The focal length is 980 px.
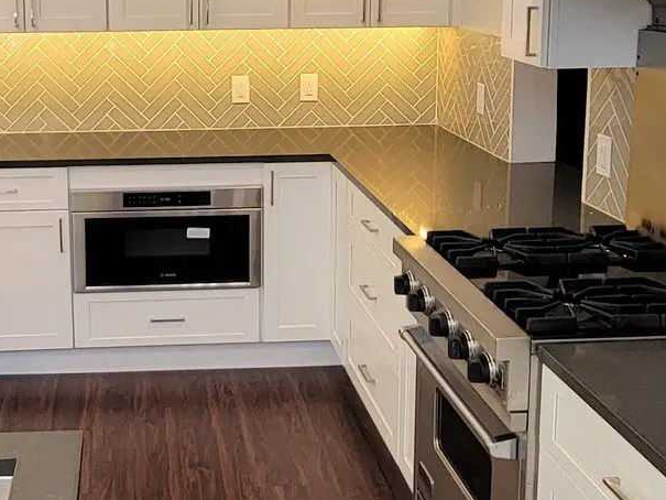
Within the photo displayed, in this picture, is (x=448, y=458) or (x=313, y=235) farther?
(x=313, y=235)

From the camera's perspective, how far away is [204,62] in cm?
434

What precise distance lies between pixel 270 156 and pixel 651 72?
1.62 metres

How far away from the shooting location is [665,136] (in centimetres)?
274

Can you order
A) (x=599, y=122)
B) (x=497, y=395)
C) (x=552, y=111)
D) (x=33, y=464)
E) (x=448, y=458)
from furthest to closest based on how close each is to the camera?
(x=552, y=111), (x=599, y=122), (x=448, y=458), (x=497, y=395), (x=33, y=464)

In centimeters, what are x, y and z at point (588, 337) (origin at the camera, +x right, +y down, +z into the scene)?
(52, 17, 218)

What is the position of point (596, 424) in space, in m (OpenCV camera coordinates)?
(0.47, 0.31, 1.96)

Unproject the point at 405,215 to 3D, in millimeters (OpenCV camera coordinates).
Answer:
(212, -111, 3046)

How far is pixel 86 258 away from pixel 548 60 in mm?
2027

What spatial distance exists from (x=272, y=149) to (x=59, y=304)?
1081 millimetres

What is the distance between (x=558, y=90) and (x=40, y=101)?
2201mm

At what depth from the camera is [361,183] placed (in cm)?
352

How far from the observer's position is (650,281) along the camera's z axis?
250 centimetres

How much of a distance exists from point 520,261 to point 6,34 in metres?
2.59

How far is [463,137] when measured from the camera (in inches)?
169

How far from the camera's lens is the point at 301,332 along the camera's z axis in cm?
419

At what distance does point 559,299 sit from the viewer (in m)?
2.35

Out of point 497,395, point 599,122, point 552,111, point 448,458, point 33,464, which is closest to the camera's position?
point 33,464

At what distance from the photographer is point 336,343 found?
4.15 meters

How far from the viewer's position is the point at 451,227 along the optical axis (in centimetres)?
294

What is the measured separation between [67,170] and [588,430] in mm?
2451

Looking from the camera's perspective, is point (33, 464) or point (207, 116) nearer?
point (33, 464)

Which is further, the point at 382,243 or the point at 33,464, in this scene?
the point at 382,243
